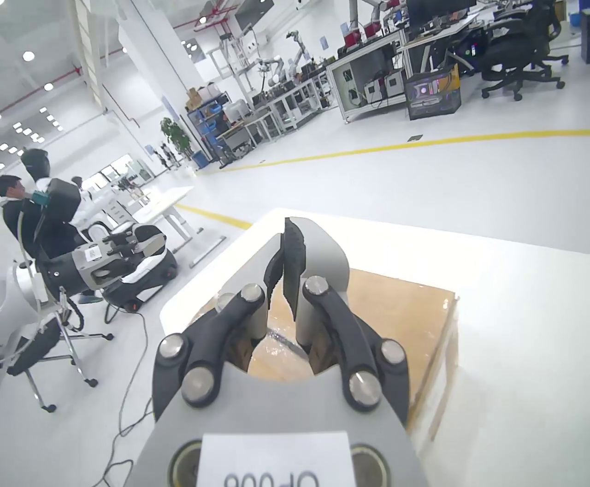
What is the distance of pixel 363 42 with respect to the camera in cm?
277.9

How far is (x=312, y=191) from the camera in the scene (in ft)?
7.46

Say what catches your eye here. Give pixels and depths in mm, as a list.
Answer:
- box (411, 319): 201 mm

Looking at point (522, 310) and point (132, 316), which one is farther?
point (132, 316)

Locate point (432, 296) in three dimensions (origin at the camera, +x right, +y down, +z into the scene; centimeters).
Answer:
(14.2, 5.6, 20.7)

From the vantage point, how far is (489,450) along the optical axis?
0.682ft

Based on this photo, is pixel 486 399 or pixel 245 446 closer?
pixel 245 446

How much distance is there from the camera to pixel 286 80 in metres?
4.75

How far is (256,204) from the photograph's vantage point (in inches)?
107.65

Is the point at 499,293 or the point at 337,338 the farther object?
the point at 499,293

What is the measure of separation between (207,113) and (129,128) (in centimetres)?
248.4

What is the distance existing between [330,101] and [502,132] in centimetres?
455.4

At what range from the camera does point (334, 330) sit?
0.237 ft

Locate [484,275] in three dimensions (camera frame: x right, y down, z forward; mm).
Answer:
(332, 62, 347)

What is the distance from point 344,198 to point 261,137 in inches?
176.51

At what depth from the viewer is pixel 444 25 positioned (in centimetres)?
223.7

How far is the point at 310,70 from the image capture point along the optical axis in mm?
4859

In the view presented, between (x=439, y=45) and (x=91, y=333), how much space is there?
4.76m
